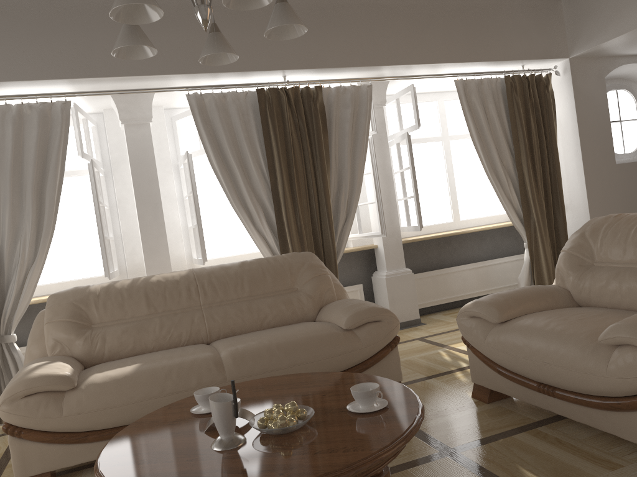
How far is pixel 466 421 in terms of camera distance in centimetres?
273

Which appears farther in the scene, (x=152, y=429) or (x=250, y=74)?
(x=250, y=74)

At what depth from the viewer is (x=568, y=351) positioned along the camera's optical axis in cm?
229

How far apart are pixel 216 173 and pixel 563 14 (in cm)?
363

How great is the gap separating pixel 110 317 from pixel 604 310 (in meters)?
2.69

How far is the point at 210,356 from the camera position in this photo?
9.62 ft

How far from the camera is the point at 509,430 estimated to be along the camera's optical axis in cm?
256

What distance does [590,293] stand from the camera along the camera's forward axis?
2800mm

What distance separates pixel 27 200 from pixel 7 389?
1684 millimetres

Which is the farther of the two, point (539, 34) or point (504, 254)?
point (504, 254)

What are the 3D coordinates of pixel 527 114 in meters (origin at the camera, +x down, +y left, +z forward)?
(-1.17, -1.97, 5.19)

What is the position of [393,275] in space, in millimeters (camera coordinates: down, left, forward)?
(344, -696, 5122)

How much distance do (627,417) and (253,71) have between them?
334 cm

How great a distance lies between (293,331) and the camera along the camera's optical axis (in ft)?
10.4

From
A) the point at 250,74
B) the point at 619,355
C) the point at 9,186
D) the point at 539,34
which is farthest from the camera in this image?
the point at 539,34

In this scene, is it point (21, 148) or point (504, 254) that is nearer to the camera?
point (21, 148)

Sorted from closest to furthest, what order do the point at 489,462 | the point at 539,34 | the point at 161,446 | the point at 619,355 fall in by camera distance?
the point at 161,446, the point at 619,355, the point at 489,462, the point at 539,34

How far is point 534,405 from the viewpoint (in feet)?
9.20

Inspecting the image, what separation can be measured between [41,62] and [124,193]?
1.30m

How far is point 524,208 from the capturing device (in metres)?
5.16

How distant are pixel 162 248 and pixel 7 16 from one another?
1933 mm

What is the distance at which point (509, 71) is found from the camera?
5.13 metres

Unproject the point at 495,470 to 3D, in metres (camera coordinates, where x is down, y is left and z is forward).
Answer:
(0.92, -0.70, 2.19)
